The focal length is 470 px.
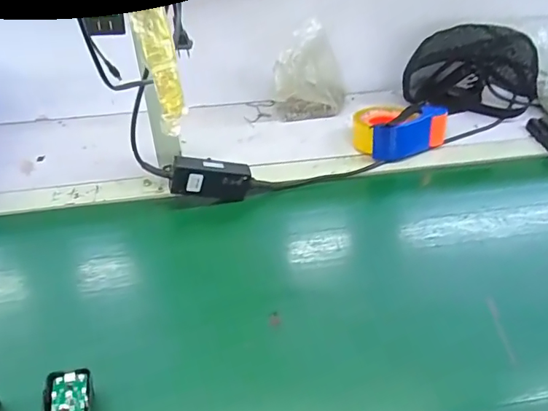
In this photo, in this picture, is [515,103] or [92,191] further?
[515,103]

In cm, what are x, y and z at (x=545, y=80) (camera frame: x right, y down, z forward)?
(52.9, -24.4, 92.1)

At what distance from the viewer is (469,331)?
2.293 ft

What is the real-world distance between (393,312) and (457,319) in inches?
4.74

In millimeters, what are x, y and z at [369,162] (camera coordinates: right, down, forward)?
(158, -72, 784)

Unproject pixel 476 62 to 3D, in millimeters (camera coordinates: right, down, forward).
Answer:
(416, -294, 970)

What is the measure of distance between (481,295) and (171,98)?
57.7 centimetres

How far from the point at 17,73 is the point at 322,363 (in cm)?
92.7

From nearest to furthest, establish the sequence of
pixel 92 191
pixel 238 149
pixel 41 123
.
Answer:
pixel 92 191
pixel 238 149
pixel 41 123

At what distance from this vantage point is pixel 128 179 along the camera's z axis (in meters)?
0.763

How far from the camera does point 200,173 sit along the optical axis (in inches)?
26.85

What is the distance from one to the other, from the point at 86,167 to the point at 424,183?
61.1cm

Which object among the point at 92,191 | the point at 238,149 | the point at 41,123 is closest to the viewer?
the point at 92,191

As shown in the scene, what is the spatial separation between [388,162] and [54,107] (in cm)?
68.1

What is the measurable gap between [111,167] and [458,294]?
0.588 metres

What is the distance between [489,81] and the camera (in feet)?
3.186

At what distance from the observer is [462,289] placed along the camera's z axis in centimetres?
70.2

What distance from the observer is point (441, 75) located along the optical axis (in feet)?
3.274

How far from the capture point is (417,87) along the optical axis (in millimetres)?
957

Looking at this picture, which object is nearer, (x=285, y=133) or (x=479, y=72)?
(x=285, y=133)

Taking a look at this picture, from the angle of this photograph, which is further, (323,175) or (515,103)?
(515,103)

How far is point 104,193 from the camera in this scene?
2.447 ft

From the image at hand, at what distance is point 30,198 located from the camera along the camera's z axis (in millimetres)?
740
